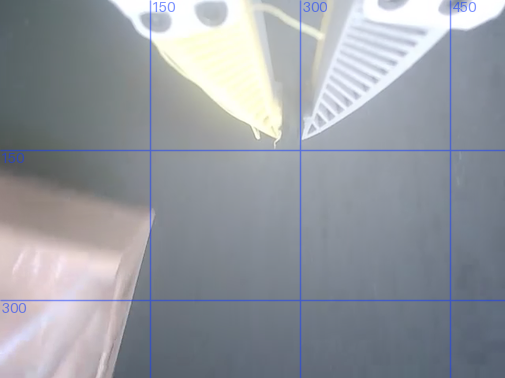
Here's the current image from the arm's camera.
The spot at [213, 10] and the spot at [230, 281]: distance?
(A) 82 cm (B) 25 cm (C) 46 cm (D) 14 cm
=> (D) 14 cm
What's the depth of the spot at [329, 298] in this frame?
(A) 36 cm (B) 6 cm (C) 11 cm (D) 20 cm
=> (D) 20 cm
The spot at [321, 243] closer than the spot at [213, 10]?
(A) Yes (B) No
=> (B) No
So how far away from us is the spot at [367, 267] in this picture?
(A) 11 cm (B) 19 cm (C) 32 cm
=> (B) 19 cm
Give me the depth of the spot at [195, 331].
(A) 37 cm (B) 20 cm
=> (B) 20 cm
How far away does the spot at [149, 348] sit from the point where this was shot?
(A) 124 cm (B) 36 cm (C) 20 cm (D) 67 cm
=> (C) 20 cm
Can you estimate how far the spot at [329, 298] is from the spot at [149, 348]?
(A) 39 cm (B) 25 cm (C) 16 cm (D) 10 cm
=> (D) 10 cm
